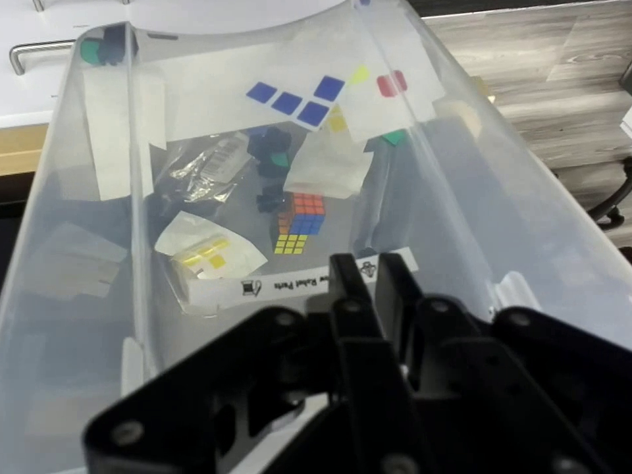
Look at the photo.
[request] What depth would a depth sensor at the camera report for point (x=0, y=280)?
(A) 0.224 m (B) 0.367 m
[reply] (B)
[request] What depth would a depth sensor at the camera report for point (x=531, y=46)?
(A) 0.919 m (B) 1.567 m
[reply] (B)
[request] What depth would a depth sensor at the camera report for point (x=109, y=457)?
(A) 0.129 m (B) 0.075 m (C) 0.044 m
[reply] (B)
[request] What depth would a depth sensor at the camera report for point (x=313, y=390)?
(A) 0.247 m (B) 0.125 m
[reply] (B)
[request] What depth would a depth sensor at the camera report for point (x=18, y=96)?
(A) 2.053 m (B) 0.967 m (C) 0.456 m (D) 4.358 m
[reply] (C)
[request] What depth would a depth sensor at the camera report for point (x=386, y=311)?
(A) 0.157 m (B) 0.065 m (C) 0.101 m
[reply] (A)
[request] Is point (x=304, y=440) nearer than 0.2 m to the camera or not?
(A) Yes (B) No
[reply] (A)
